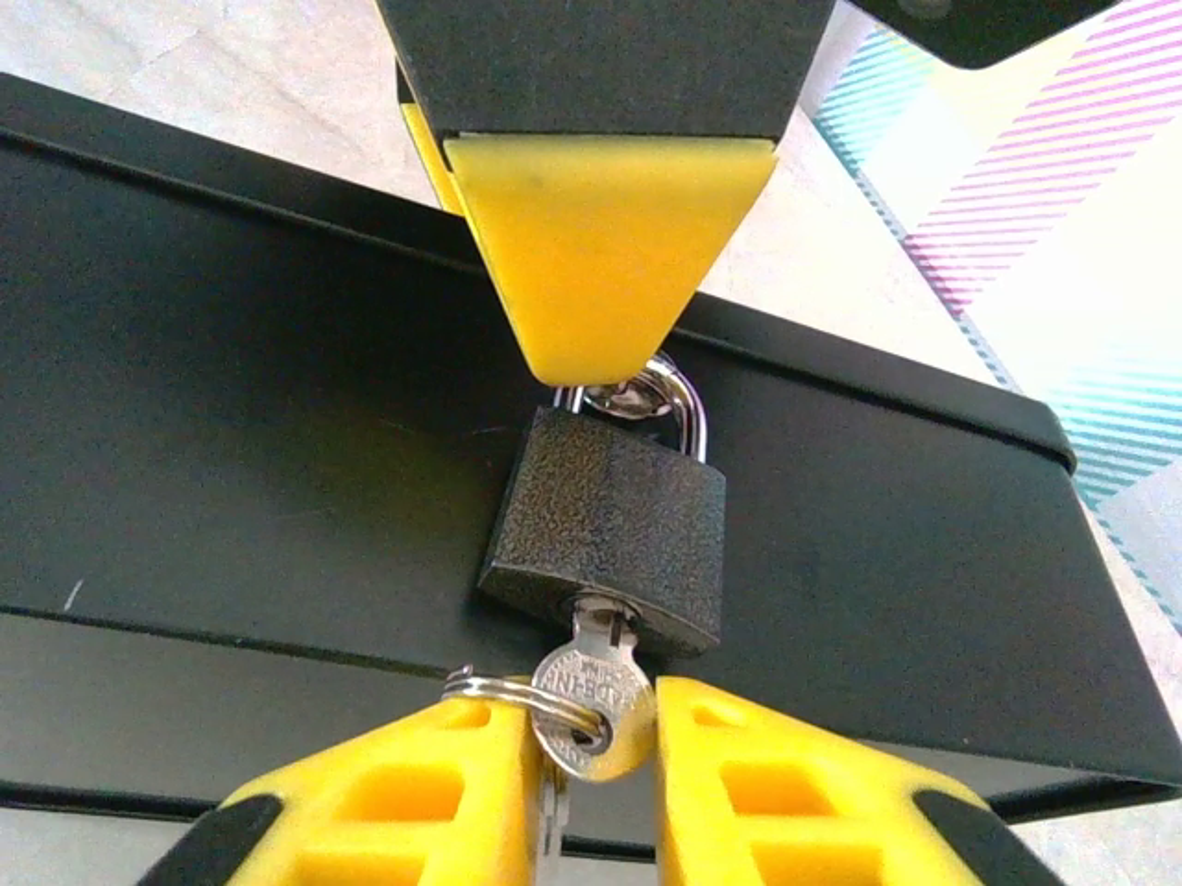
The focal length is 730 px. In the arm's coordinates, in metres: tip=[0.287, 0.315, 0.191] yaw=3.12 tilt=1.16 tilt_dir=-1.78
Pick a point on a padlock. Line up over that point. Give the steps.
Padlock: at (610, 526)
Spot straight below the gripper: (594, 719)
Error right in the image: about -0.003 m
Error up in the image: about 0.019 m
Image right, in the arm's axes = (cos(yaw), sin(yaw)) = (cos(3.12), sin(3.12)) = (-1.000, 0.022)
Image up, in the arm's axes = (-sin(yaw), cos(yaw)) = (-0.022, -1.000)
Move = error right * image right + error up * image up = -0.003 * (-1.000, 0.022) + 0.019 * (-0.022, -1.000) = (0.003, -0.019) m
Goal = tip + move = (0.287, 0.315) + (0.003, -0.019) = (0.290, 0.296) m
Distance to move = sqrt(0.003^2 + (-0.019)^2) = 0.019 m
Lined up already (within 0.02 m)? 0.019 < 0.02, so yes
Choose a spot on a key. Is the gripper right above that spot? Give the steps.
Key: at (595, 698)
Spot straight below the gripper: (594, 719)
Error right in the image: about -0.004 m
Error up in the image: about -0.002 m
Image right, in the arm's axes = (cos(yaw), sin(yaw)) = (cos(3.12), sin(3.12)) = (-1.000, 0.022)
Image up, in the arm's axes = (-sin(yaw), cos(yaw)) = (-0.022, -1.000)
Move = error right * image right + error up * image up = -0.004 * (-1.000, 0.022) + (-0.002) * (-0.022, -1.000) = (0.004, 0.002) m
Goal = tip + move = (0.287, 0.315) + (0.004, 0.002) = (0.291, 0.317) m
Distance to move = sqrt(0.004^2 + 0.002^2) = 0.004 m
Lined up (within 0.02 m)? 0.004 < 0.02, so yes
